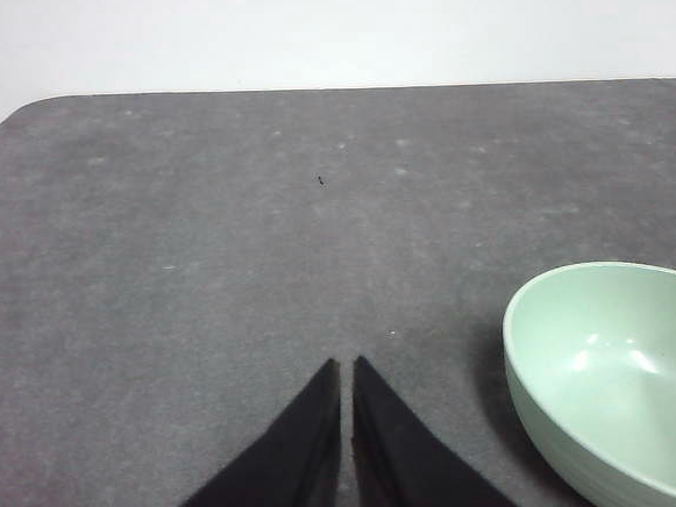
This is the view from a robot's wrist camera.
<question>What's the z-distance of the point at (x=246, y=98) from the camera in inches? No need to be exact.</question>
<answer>Approximately 27 inches.</answer>
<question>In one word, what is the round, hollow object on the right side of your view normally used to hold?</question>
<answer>Food</answer>
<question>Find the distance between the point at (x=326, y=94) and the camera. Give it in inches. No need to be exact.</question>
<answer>I'd say 27 inches.</answer>
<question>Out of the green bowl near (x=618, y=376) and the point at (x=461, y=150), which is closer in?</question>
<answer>Going with the green bowl near (x=618, y=376).</answer>
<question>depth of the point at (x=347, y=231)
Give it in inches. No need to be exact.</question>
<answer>It's about 16 inches away.</answer>
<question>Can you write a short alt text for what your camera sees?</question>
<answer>A pale green bowl sits at the right edge of a mottled dark grey surface, with dark gripper fingers reaching in from below.</answer>
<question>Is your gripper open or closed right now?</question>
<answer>My gripper looks closed, or very nearly so, with only a narrow gap between its fingertips.</answer>
